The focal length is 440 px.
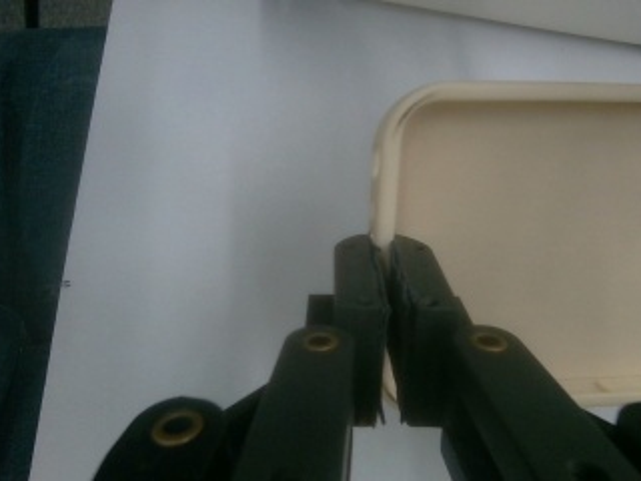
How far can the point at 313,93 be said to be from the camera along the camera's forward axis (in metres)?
0.23

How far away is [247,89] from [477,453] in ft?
0.68

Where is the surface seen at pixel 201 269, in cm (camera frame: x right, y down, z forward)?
(-5.1, 1.2, 18.9)

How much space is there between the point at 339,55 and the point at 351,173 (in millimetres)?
76

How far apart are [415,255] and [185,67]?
0.18 meters

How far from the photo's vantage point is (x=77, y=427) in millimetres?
161

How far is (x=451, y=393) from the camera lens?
0.07 metres

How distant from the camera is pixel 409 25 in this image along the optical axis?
0.858 ft

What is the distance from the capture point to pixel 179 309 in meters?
0.18

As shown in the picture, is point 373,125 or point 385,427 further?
point 373,125

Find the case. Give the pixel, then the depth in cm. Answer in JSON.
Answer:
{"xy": [575, 231], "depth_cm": 12.8}

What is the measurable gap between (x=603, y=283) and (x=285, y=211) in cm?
13.0

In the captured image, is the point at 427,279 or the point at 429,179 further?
the point at 429,179

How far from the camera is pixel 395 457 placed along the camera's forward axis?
0.566 feet

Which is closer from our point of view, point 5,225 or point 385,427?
point 385,427

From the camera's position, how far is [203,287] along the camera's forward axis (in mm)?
186

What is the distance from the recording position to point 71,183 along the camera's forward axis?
246mm

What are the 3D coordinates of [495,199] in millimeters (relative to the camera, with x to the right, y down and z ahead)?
(51, -12, 124)
